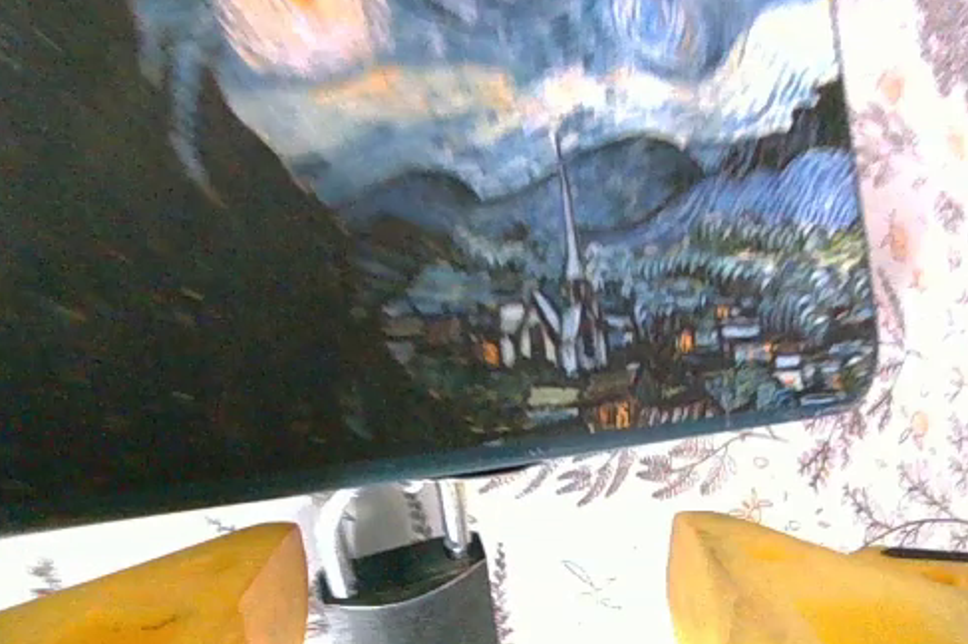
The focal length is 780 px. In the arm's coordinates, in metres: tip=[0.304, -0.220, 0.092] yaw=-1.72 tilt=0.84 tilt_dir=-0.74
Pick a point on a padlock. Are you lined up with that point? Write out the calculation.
Padlock: pixel (408, 609)
Spot straight below the gripper: (467, 552)
Error right in the image ≈ 0.015 m (measured parallel to the ground, though from here the point appears left of the landing spot)
Error up in the image ≈ -0.016 m
Image right, in the arm's axes = (cos(yaw), sin(yaw)) = (cos(-1.72), sin(-1.72)) = (-0.149, -0.989)
Image up, in the arm's axes = (-sin(yaw), cos(yaw)) = (0.989, -0.149)
Move = error right × image right + error up × image up = 0.015 × (-0.149, -0.989) + (-0.016) × (0.989, -0.149) = (-0.018, -0.012) m
Goal = tip + move = (0.304, -0.220) + (-0.018, -0.012) = (0.286, -0.232) m
Distance to move = √((-0.018)² + (-0.012)²) = 0.022 m
Lined up (within 0.02 m)? 0.022 ≥ 0.02, so no
